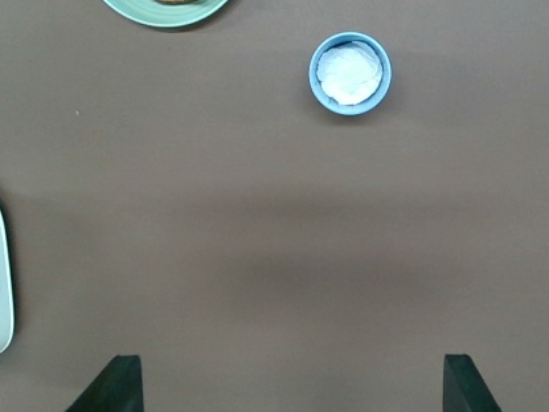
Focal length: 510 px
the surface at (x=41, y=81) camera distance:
637 mm.
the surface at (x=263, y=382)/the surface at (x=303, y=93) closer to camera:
The surface at (x=303, y=93).
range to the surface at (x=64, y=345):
722 mm.
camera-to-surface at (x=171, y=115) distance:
624 mm.
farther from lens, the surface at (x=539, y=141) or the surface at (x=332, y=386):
The surface at (x=332, y=386).
